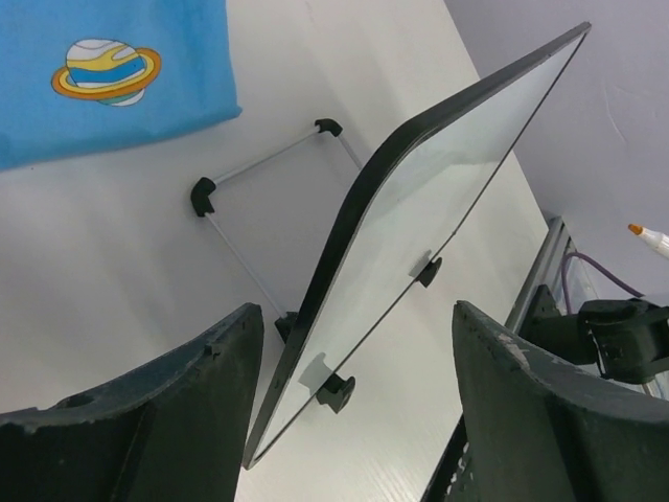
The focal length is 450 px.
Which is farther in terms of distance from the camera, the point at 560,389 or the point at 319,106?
the point at 319,106

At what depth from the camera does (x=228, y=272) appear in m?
0.288

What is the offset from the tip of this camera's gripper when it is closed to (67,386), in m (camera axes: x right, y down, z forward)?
(-0.130, 0.044, 0.065)

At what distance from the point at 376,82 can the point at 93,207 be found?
320mm

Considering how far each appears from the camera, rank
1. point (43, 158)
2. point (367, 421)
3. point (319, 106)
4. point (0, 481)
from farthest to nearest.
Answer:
point (319, 106)
point (367, 421)
point (43, 158)
point (0, 481)

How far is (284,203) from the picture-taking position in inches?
13.23

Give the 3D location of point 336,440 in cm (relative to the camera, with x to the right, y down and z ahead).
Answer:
(0.1, 13.2, 31.3)

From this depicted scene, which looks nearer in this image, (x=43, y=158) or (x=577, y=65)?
(x=43, y=158)

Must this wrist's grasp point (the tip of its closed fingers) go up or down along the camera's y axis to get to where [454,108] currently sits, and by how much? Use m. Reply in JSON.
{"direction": "up", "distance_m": 0.059}

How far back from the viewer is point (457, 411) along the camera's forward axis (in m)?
0.421

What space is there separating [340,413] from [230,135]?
0.689ft

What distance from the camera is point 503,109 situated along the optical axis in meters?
0.188

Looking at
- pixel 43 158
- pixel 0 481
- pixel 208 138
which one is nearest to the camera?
pixel 0 481

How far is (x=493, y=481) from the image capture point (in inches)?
3.84

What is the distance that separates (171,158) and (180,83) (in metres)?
0.044

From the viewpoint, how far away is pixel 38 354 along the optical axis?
0.689 feet

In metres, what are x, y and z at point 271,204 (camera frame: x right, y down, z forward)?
(-0.045, -0.033, 0.327)

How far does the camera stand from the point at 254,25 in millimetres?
362

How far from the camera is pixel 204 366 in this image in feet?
0.305

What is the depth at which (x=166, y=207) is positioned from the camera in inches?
10.68

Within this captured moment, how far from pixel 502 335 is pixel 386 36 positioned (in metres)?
0.479

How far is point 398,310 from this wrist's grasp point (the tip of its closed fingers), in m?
0.254

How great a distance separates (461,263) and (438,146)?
0.382 meters

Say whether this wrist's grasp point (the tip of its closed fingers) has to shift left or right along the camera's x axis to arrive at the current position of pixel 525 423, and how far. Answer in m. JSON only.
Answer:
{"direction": "right", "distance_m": 0.027}

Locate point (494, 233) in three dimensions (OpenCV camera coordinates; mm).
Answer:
(209, -22, 576)

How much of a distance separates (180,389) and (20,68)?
208mm

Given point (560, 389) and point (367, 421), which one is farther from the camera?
point (367, 421)
